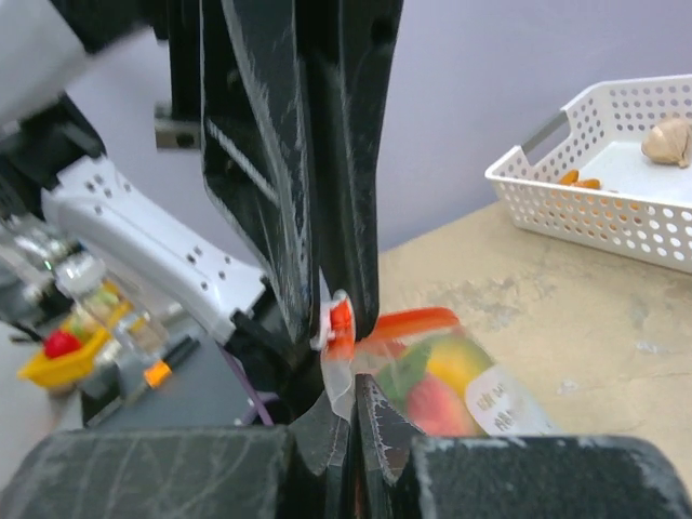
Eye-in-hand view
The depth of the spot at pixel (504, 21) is 22.2 inches.
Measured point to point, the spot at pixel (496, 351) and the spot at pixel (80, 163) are 16.3 inches apart.
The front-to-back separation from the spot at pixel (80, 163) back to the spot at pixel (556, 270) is 2.8 inches.
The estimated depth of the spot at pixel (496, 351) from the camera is 17.5 inches.
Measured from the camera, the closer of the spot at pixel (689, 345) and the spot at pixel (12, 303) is the spot at pixel (689, 345).
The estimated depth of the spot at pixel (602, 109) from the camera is 23.2 inches.
